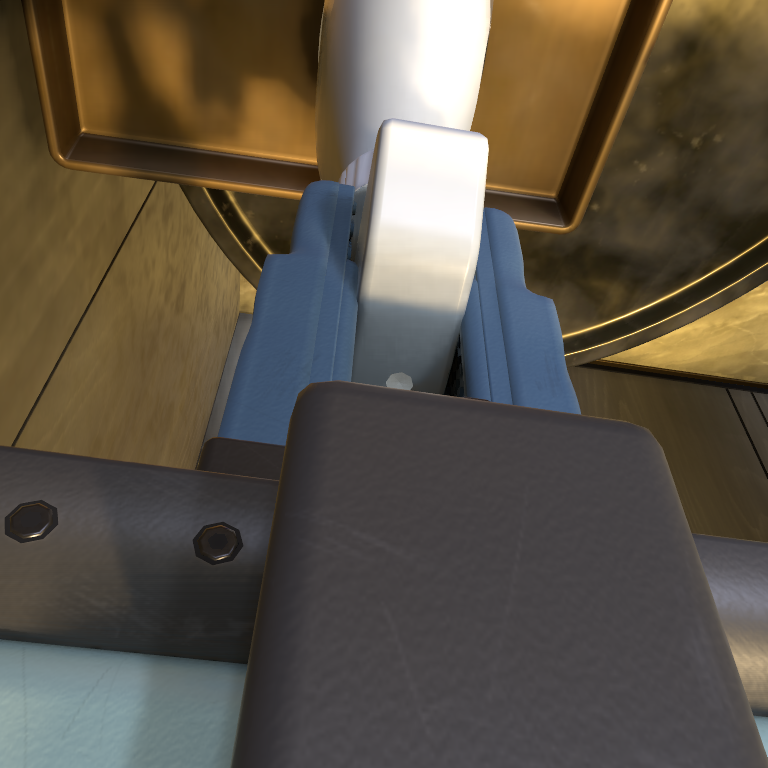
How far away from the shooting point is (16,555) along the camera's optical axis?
6.4 centimetres

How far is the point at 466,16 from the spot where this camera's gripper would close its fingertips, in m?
0.075

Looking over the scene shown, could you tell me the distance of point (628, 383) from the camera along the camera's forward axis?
118.4cm

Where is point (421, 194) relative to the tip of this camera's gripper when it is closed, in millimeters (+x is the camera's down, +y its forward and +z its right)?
(-1, -41, 2)

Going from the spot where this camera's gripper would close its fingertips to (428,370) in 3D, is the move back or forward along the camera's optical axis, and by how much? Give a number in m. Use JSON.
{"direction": "back", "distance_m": 0.030}

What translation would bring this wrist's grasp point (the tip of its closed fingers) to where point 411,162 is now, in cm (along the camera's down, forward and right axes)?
(-0.7, -4.0, 0.1)

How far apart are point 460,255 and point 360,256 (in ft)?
0.065

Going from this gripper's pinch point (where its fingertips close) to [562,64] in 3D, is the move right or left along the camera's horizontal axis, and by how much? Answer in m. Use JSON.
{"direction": "right", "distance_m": 0.077}

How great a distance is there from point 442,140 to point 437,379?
0.041 m

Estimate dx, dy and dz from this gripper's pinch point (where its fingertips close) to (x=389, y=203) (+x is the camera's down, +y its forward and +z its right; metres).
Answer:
(0.001, -0.042, -0.003)

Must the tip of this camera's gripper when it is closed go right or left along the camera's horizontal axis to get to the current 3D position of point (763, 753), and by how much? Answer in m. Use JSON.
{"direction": "right", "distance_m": 0.019}

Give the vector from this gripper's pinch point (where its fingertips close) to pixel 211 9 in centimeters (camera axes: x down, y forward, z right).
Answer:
(-13.0, 14.2, -7.7)

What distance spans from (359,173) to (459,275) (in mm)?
53

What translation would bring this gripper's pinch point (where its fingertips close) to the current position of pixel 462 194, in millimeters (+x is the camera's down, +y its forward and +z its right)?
(-1, -40, 9)

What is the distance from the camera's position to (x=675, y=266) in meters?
0.397

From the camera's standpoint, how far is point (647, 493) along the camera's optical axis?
53 millimetres

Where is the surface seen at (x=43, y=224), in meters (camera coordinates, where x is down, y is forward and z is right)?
(-0.078, 0.343, -0.167)

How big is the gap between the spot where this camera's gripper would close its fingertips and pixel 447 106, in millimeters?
46

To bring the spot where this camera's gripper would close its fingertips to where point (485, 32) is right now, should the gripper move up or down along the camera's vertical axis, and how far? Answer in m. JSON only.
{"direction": "up", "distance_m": 0.070}

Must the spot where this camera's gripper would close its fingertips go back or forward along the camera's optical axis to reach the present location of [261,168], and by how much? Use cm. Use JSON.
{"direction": "forward", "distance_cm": 18.5}
